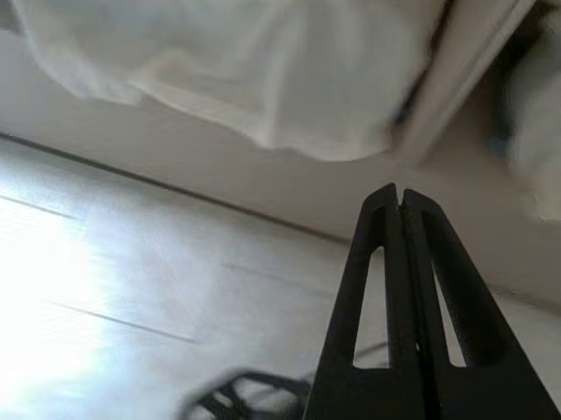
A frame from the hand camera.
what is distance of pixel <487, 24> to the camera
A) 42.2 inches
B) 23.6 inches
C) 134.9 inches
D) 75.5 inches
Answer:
B
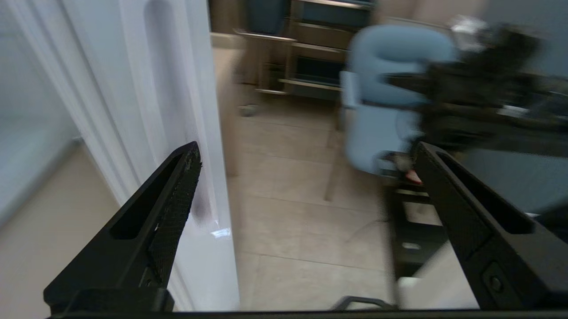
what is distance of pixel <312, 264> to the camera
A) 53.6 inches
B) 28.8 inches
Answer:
A
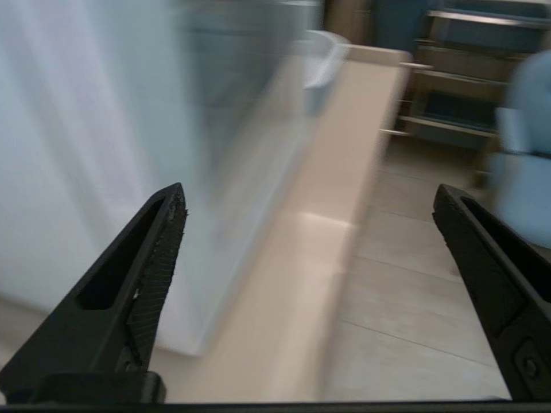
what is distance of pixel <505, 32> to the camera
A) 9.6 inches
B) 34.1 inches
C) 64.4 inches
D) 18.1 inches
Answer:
C
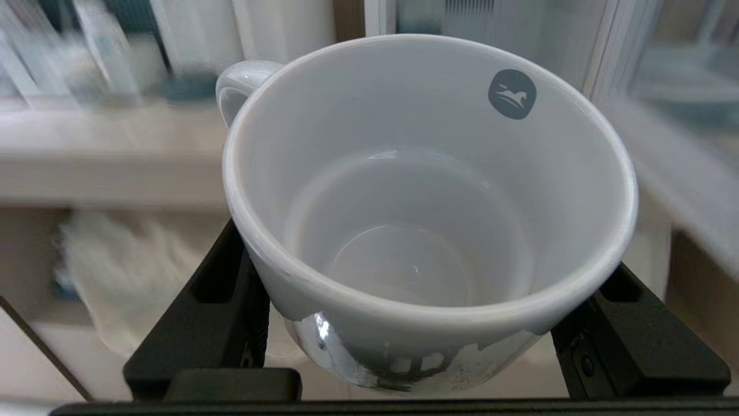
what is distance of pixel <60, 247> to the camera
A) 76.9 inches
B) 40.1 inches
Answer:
B
